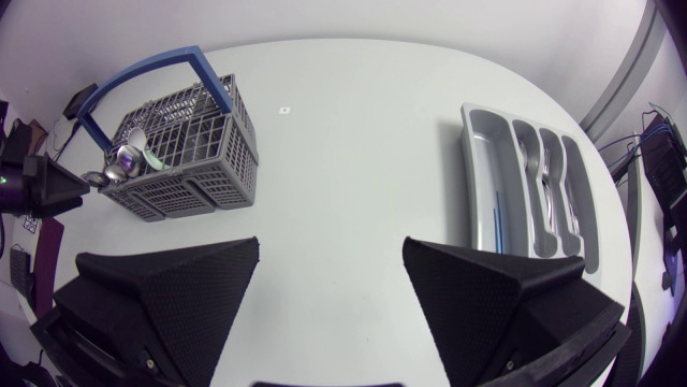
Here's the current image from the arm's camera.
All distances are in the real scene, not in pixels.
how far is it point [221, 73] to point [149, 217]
Approx. 36.5 cm

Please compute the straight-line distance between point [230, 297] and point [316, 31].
Approx. 62.8 cm

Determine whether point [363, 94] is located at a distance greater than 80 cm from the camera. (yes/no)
No

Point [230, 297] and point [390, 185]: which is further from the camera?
Point [390, 185]

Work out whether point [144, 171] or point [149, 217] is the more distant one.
Point [149, 217]

